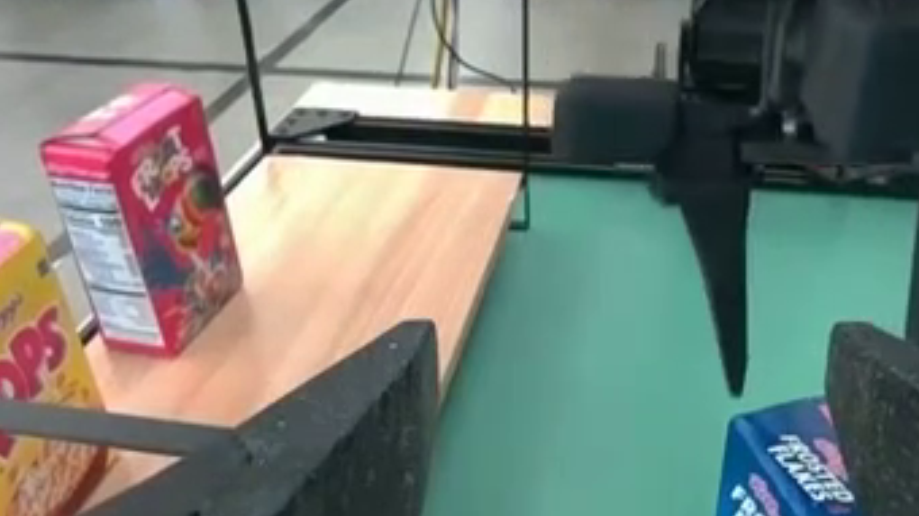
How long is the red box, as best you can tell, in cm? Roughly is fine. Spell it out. Thirteen centimetres
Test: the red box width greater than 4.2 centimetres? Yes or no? Yes
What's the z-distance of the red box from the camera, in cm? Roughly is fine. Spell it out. Forty-one centimetres
